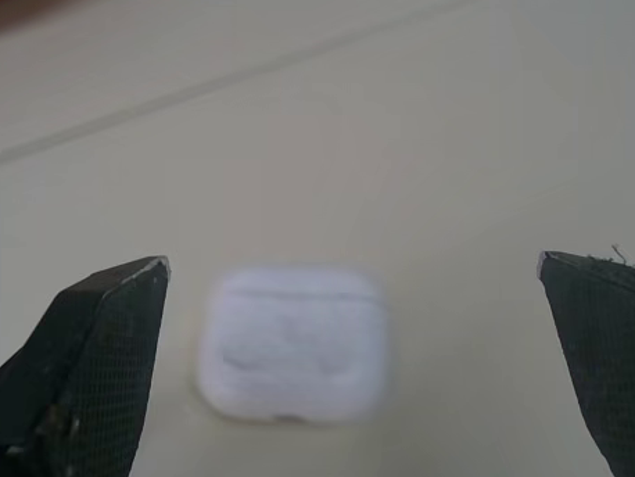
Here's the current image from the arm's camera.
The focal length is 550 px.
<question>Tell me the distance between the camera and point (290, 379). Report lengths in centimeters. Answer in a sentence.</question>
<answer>I'd estimate 14.7 centimetres.</answer>
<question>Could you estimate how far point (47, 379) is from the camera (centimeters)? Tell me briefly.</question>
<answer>Approximately 6.1 centimetres.</answer>
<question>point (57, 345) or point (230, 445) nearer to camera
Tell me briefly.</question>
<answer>Point (57, 345).</answer>
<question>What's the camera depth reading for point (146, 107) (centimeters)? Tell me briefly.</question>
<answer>Somewhere near 22.4 centimetres.</answer>
